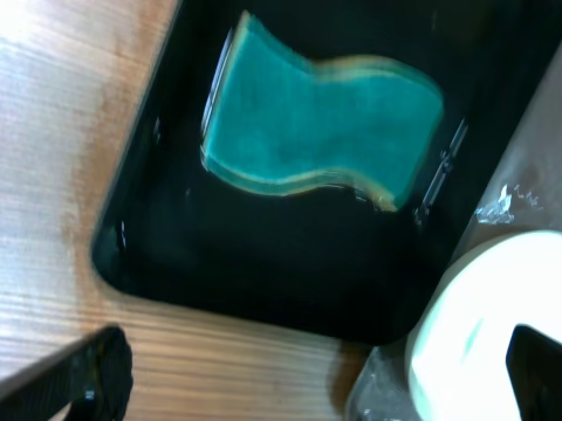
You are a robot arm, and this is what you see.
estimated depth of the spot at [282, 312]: 24.7 centimeters
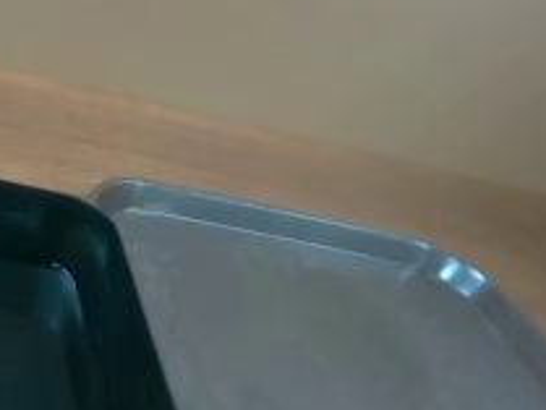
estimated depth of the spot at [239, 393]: 41.2 centimeters
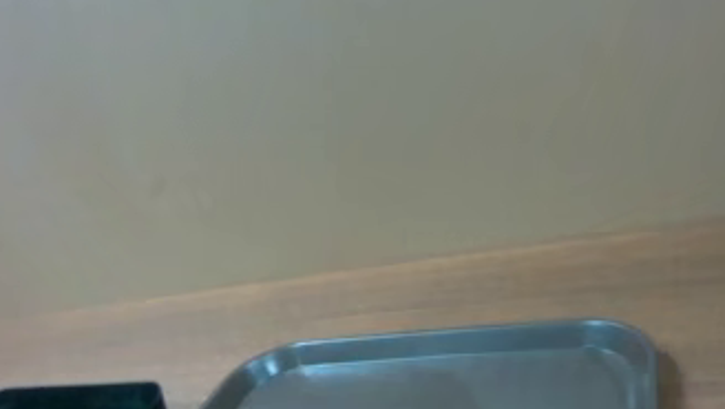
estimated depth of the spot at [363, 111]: 61.3 centimeters
